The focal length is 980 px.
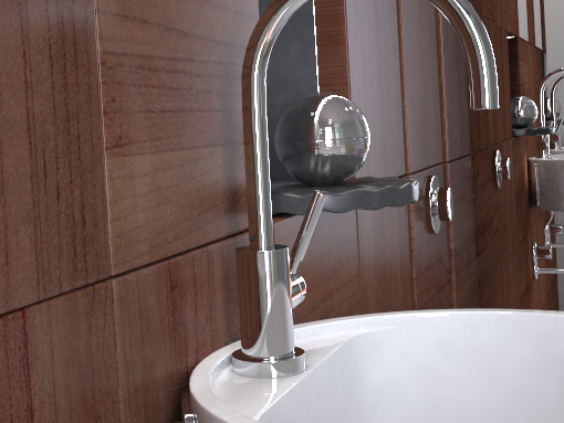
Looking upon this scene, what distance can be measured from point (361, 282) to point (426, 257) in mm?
407

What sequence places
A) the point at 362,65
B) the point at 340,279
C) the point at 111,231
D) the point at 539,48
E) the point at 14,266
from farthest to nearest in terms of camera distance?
1. the point at 539,48
2. the point at 362,65
3. the point at 340,279
4. the point at 111,231
5. the point at 14,266

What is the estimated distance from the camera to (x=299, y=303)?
805mm

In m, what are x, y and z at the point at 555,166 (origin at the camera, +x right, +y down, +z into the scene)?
(0.55, -0.09, 2.05)

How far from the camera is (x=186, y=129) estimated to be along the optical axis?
75cm

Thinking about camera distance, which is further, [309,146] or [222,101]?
[309,146]

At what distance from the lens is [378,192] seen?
0.98 m

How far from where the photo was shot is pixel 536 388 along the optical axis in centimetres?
90

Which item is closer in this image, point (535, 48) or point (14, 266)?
point (14, 266)

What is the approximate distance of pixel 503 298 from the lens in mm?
2116

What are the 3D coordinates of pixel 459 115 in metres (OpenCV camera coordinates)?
(0.35, -0.19, 1.96)

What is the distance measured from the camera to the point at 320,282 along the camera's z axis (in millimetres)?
1078

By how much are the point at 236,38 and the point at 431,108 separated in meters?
0.92

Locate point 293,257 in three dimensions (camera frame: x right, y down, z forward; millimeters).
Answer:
(9, 37, 802)

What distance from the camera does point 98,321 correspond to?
617mm

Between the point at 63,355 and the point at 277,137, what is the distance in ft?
1.68

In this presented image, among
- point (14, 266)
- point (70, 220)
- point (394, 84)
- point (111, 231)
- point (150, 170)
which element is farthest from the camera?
point (394, 84)

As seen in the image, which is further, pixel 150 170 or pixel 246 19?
pixel 246 19

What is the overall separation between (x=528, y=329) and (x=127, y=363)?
402mm

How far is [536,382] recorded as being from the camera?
2.96 ft

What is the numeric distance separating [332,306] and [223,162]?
1.14 feet

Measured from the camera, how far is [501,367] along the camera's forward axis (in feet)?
2.99

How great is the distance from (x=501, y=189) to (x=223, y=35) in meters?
1.36
